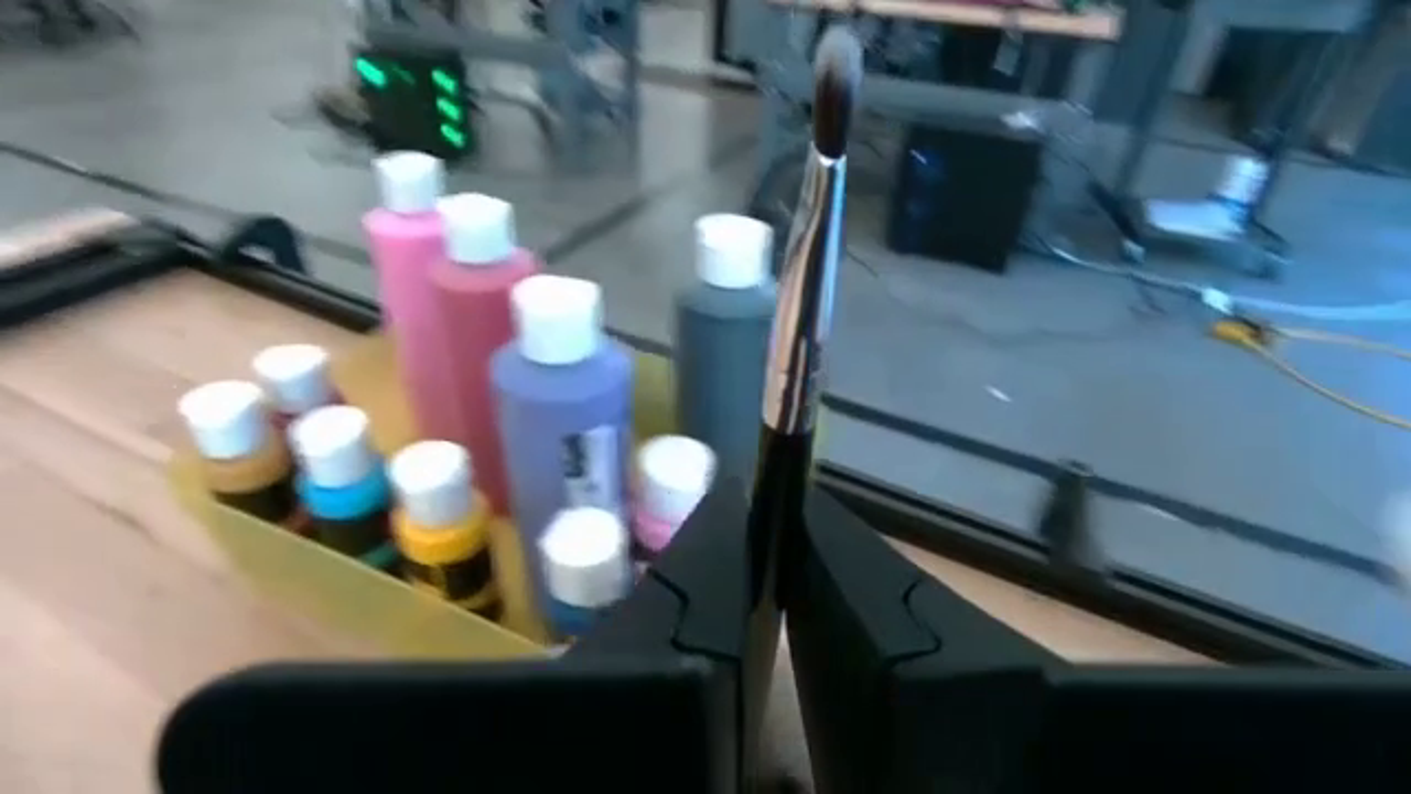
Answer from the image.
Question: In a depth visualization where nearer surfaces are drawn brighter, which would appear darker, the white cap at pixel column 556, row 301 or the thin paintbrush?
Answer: The white cap

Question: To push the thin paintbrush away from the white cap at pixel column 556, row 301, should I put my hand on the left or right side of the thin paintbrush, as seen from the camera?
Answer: Left

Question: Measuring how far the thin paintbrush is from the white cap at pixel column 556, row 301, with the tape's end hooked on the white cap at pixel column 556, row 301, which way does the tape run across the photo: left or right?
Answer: Right

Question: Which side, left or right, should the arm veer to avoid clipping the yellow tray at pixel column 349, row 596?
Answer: Right

